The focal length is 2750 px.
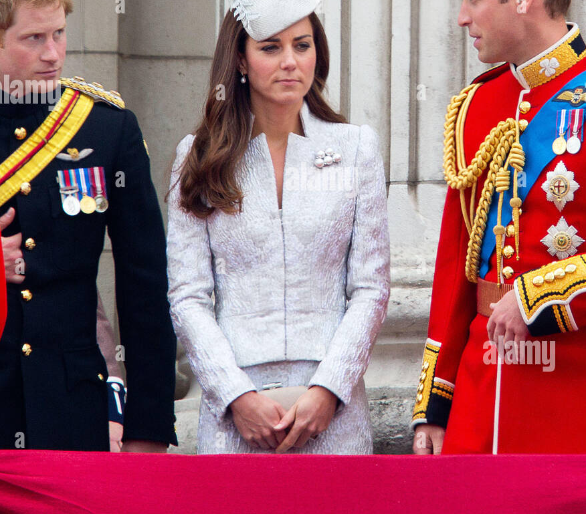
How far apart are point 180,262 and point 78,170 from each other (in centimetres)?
52

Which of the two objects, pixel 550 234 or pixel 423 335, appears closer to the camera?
pixel 550 234

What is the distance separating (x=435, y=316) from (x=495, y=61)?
2.37 feet

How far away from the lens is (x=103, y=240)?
26.6 feet

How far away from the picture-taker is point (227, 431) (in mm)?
7261

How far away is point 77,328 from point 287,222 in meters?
0.70

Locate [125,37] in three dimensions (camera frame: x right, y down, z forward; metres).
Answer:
(-0.85, -1.11, 13.92)

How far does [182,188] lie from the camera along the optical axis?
758 centimetres

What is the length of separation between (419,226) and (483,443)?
10.2 ft

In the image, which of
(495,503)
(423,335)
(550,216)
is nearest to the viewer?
(495,503)

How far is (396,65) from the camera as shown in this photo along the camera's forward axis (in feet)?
33.8

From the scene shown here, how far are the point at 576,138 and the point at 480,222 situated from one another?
16.3 inches

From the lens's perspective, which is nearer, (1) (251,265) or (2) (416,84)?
(1) (251,265)

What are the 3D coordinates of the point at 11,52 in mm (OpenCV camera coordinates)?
(-792, -576, 7739)

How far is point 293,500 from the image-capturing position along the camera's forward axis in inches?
234

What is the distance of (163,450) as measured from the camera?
7.97m

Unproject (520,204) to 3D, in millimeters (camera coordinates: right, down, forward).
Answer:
(589, -135, 7102)

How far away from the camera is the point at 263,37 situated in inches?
300

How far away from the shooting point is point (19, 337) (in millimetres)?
7619

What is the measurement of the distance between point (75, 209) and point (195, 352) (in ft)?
2.33

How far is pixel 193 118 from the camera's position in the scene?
45.8 ft

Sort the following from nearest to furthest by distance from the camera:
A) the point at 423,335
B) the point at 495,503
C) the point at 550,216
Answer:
the point at 495,503
the point at 550,216
the point at 423,335

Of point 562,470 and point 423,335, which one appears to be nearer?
point 562,470
